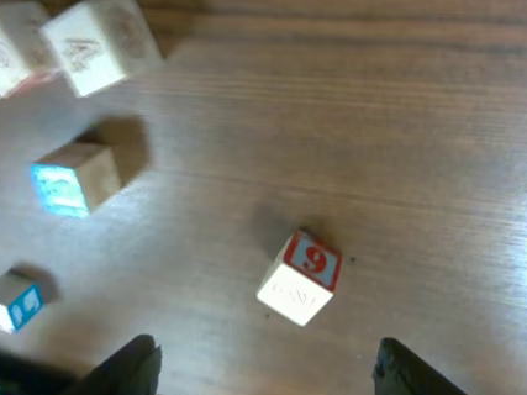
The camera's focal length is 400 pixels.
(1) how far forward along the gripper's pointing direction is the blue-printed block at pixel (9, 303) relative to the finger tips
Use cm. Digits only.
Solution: 17.0
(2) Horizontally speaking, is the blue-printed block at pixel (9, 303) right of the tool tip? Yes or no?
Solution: no
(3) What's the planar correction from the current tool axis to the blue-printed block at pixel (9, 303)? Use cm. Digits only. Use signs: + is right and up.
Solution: -19.3, -11.7
